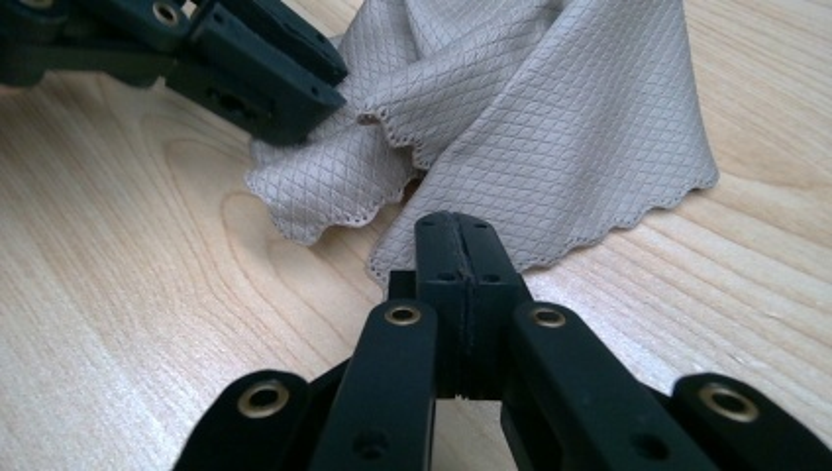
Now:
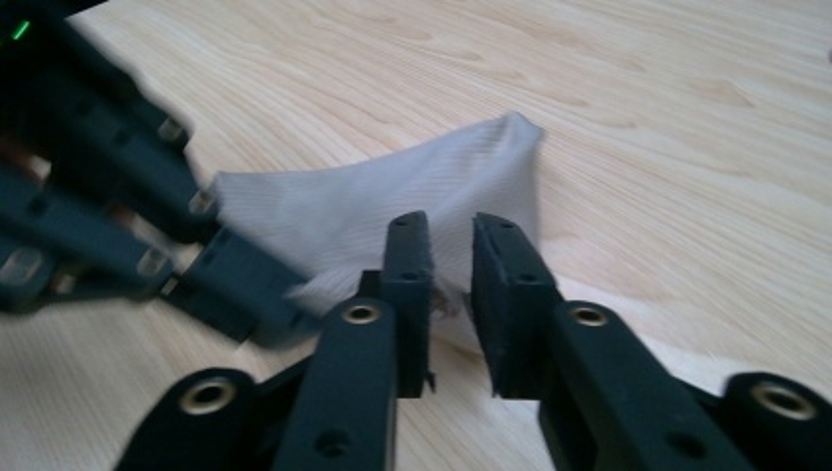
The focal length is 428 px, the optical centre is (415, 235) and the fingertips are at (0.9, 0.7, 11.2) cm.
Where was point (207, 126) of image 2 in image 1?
out of view
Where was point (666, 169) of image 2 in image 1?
[802, 17]
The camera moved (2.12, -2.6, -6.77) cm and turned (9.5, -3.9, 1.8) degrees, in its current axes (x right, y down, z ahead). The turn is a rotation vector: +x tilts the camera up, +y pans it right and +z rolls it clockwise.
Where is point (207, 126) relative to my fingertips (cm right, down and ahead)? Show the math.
In image 1: out of view, so can't triangulate
Depth by eye: about 28.4 cm
Right of the camera = (x - centre x) * depth / focal length = (207 - 415) * 28.4 / 428 = -13.8 cm
Down from the camera = (y - centre y) * depth / focal length = (126 - 235) * 28.4 / 428 = -7.2 cm
From the fingertips = (right, down, depth) - fingertips = (-13.8, -7.2, 28.4) - (0.9, 0.7, 11.2) = (-14.7, -7.9, 17.2) cm
Would the fingertips close on that exact spot? no
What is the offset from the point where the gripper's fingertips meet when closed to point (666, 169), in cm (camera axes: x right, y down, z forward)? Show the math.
In image 1: (802, 17)
Lens distortion: small
Corrected for the turn = (802, 17) rotated by (-9.5, 3.9, -1.8) degrees = (821, 77)
Shift in x = 821 - 666 = 155 px
Pixels from centre = 821 - 415 = 406 px
Depth = (focal length * move right - pixels from centre * move ahead) / shift = (428 * 2.12 - 406 * (-6.77)) / 155 = (907.36 - (-2748.62)) / 155 = 3655.98 / 155 = 23.6 cm
Right of the camera: about 14.0 cm
Down from the camera: about -3.6 cm
From the fingertips = (right, down, depth) - fingertips = (14.0, -3.6, 23.6) - (0.9, 0.7, 11.2) = (13.1, -4.3, 12.4) cm
Would the fingertips close on that exact spot? no
